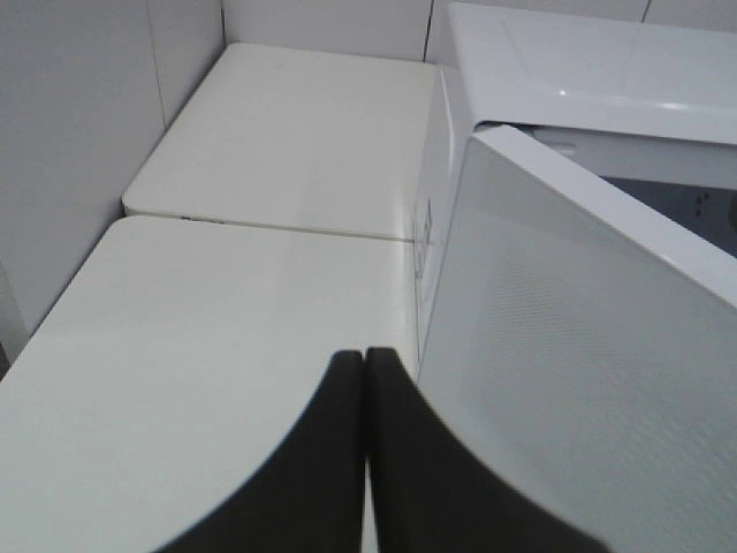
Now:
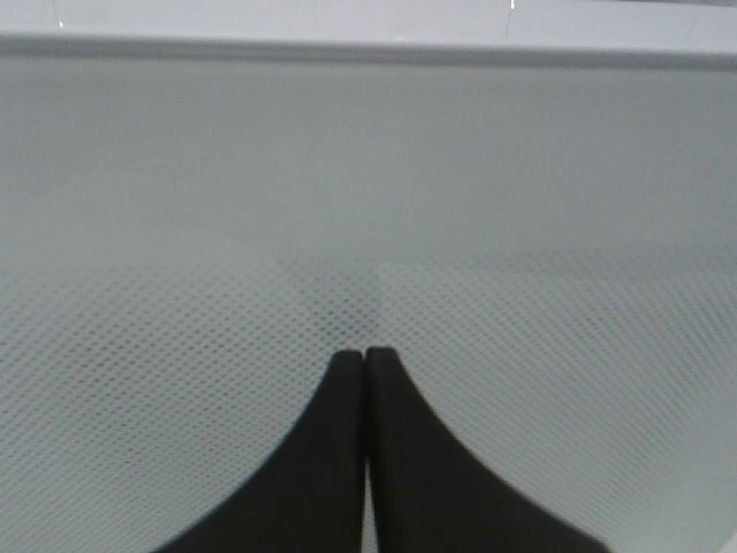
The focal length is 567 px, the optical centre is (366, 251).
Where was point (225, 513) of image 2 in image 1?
on the gripper
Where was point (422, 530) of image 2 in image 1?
on the gripper
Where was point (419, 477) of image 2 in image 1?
on the gripper
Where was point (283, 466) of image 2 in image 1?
on the gripper
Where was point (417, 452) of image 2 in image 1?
on the gripper
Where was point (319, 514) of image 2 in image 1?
on the gripper
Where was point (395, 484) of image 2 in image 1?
on the gripper
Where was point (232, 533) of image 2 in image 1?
on the gripper
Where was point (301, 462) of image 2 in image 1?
on the gripper
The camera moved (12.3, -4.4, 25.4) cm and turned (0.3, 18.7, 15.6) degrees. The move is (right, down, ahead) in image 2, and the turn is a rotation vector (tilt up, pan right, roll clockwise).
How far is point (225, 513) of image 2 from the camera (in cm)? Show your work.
Same point in image 1: it moves with the camera, so can't triangulate
Depth ≈ 6.6 cm
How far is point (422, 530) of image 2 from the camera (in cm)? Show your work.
Same point in image 1: it moves with the camera, so can't triangulate
Depth ≈ 6.0 cm
